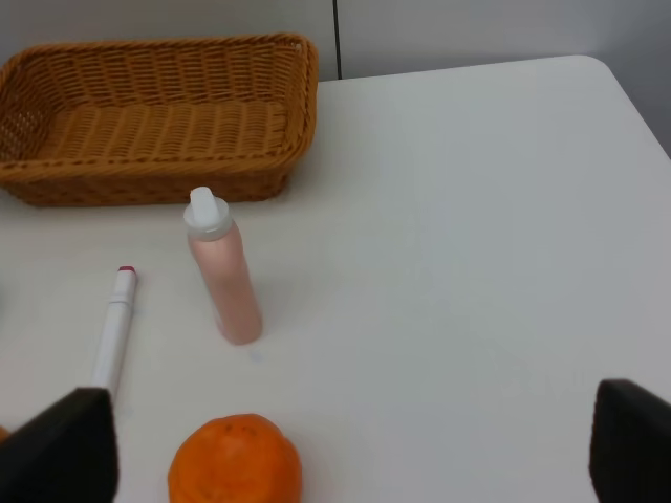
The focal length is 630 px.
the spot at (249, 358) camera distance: 17.4 inches
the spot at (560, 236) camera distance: 19.7 inches
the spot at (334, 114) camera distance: 24.9 inches
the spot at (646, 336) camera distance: 17.1 inches
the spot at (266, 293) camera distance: 18.9 inches
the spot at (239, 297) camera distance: 15.9 inches
